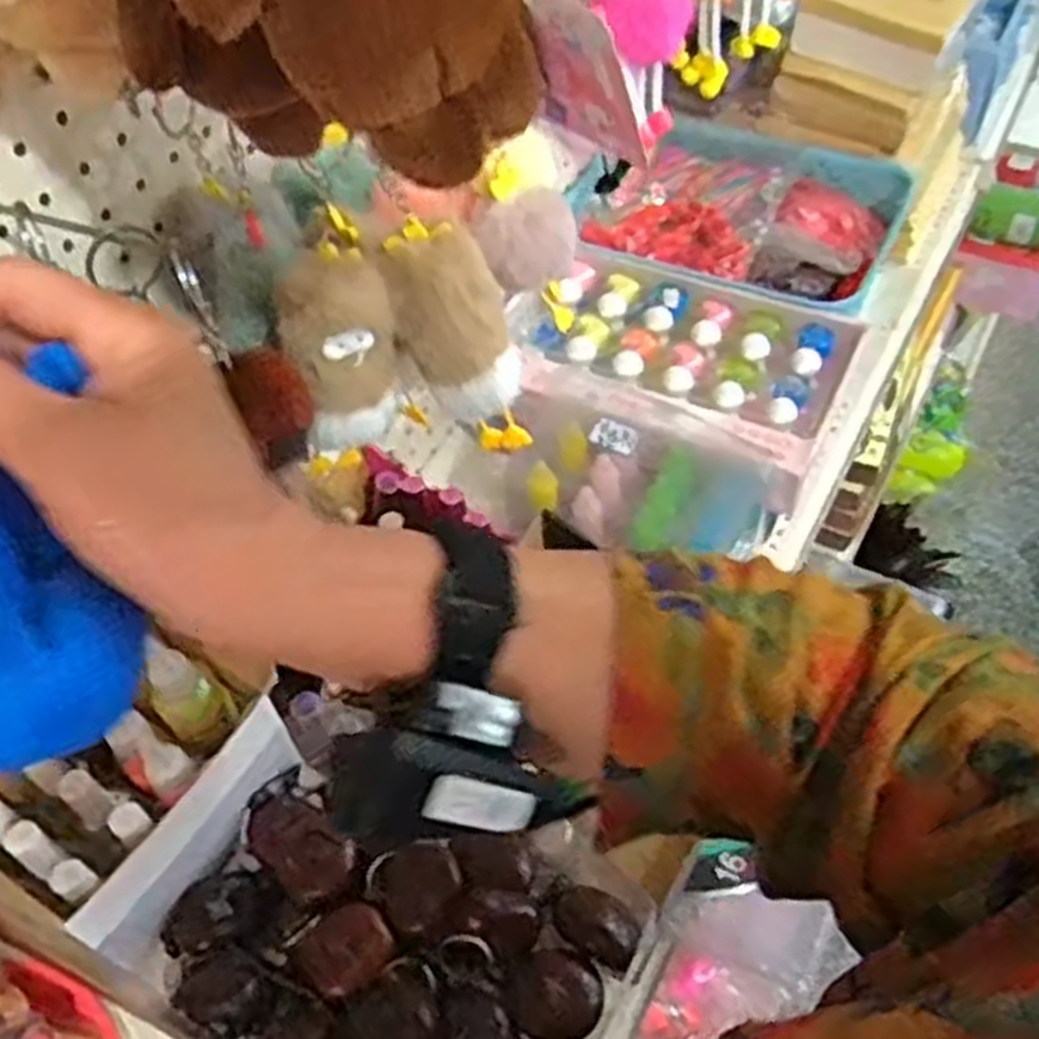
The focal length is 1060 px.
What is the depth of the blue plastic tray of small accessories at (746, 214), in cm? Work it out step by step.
Edge pixels: (625, 181), (894, 240)
Physical size ≈ 23.9 cm
Size in pixels = √((894 − 625)² + (240 − 181)²) = 275 px
Distance from the camera = focal length × physical size ÷ size in pixels = 1060 × 23.9 ÷ 275 = 92.1 cm
